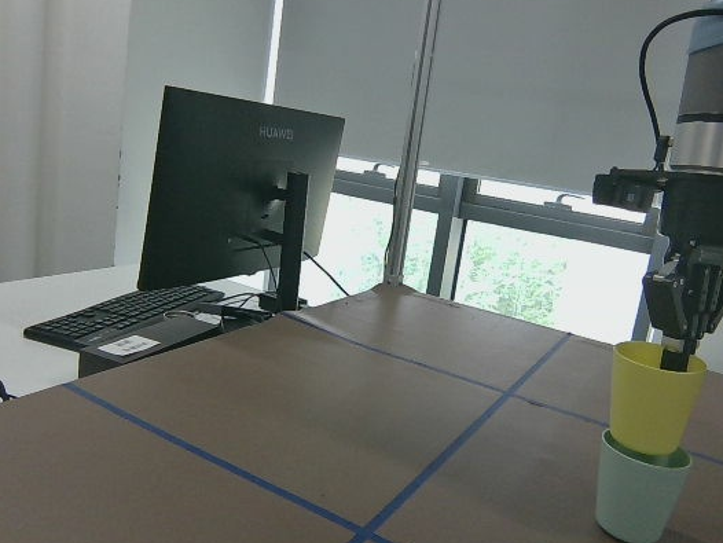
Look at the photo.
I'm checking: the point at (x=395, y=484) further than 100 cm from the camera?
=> no
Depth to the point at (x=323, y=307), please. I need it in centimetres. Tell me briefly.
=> Looking through the camera, the point at (x=323, y=307) is about 114.2 cm away.
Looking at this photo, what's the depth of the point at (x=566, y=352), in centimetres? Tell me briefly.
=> The z-distance from the camera to the point at (x=566, y=352) is 108.2 cm.
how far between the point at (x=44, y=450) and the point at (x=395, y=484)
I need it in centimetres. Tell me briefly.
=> Straight-line distance, the point at (x=44, y=450) to the point at (x=395, y=484): 32.5 cm.
